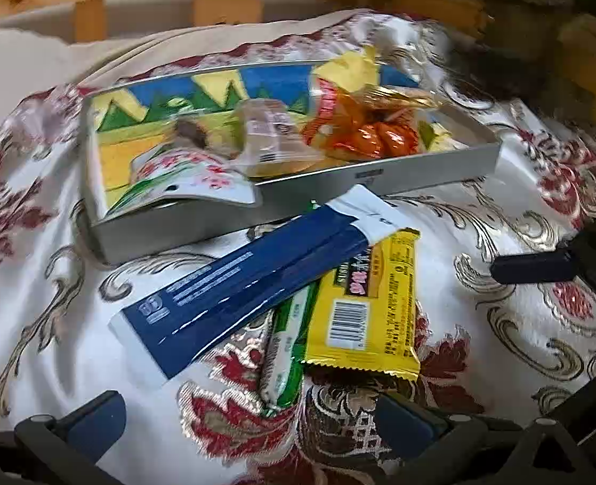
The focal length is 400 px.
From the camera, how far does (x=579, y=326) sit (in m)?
0.222

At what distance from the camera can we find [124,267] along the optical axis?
0.677ft

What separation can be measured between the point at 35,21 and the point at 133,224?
1.472ft

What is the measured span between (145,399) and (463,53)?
0.570m

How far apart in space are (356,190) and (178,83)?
0.270 metres

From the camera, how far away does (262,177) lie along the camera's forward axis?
250mm

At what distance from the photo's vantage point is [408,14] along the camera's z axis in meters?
0.551

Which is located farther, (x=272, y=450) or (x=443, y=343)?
(x=443, y=343)

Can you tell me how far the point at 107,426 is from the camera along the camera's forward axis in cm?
10.4

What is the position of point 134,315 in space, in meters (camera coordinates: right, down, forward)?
(-0.073, 0.032, 0.165)

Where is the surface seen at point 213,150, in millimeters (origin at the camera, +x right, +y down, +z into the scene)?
(-63, -72, 295)

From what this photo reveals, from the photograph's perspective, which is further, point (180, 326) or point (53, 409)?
point (180, 326)

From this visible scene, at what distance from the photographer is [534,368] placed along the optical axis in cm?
19.2

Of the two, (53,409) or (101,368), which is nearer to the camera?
(53,409)

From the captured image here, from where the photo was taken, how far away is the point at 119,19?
477 mm

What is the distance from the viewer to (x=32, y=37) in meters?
0.376

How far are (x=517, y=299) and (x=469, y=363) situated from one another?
0.237 feet

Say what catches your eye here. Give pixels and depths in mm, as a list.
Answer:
- green stick (285, 350): 170 mm
- long blue packet (248, 281): 184 mm
- white pouch (189, 180): 206 mm
- silver tin (301, 196): 251 mm
- yellow bar (370, 313): 179 mm
